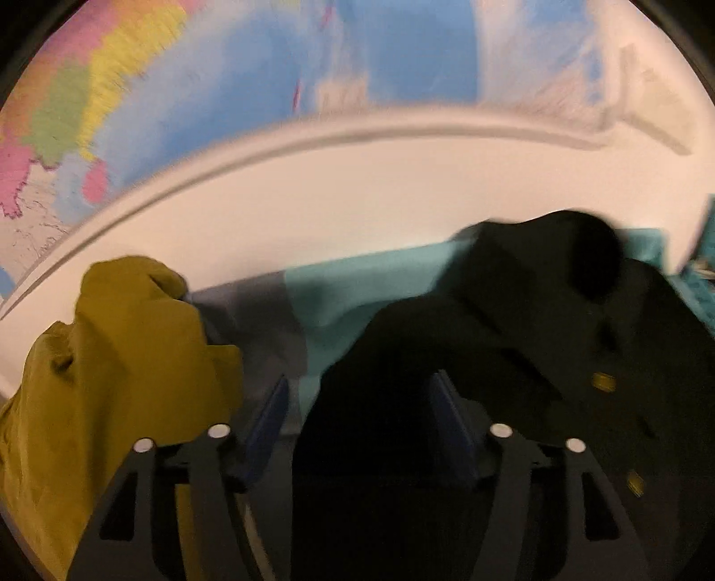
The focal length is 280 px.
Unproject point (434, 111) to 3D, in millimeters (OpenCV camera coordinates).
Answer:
(54, -140, 155)

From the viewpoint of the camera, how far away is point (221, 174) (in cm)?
16.7

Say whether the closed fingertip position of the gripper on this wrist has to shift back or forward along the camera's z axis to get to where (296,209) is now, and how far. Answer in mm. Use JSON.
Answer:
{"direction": "forward", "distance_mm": 71}

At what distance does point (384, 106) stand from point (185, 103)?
137mm

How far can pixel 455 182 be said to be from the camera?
202mm

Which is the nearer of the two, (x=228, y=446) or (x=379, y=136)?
(x=228, y=446)

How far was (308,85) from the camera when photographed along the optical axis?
0.434ft

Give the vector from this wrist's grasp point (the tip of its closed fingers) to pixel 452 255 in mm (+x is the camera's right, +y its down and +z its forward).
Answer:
(80, -79, 94)

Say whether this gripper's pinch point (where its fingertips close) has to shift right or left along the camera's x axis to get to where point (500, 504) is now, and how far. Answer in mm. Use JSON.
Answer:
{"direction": "right", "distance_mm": 31}

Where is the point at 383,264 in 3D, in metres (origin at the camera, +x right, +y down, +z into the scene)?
(0.021, -0.036, 0.225)

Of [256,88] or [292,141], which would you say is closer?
[256,88]

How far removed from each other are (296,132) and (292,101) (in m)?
0.024

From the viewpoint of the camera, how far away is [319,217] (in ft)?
0.691

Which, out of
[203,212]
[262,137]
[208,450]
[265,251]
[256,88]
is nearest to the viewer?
[208,450]

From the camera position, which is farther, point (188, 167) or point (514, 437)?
point (188, 167)

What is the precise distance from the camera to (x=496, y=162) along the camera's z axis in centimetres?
18.9

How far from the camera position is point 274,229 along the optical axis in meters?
0.211

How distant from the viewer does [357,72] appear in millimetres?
129

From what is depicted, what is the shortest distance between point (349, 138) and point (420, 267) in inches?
4.69

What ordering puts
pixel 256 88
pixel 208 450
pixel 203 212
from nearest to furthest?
pixel 208 450 → pixel 256 88 → pixel 203 212

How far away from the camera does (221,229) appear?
0.200 m

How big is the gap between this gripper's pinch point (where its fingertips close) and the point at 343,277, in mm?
112

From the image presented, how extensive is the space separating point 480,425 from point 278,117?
0.200m

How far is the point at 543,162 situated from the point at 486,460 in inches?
10.17

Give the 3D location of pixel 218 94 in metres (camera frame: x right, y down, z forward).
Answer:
(-0.092, -0.139, 0.122)

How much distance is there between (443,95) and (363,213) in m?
0.115

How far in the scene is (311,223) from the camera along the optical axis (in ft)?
0.700
